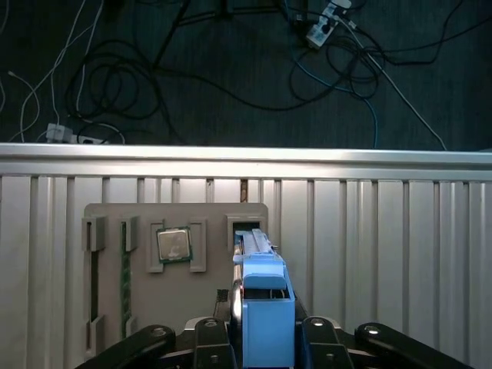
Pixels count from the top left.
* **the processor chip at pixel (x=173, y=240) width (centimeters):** 3.5
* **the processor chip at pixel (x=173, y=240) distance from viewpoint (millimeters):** 336
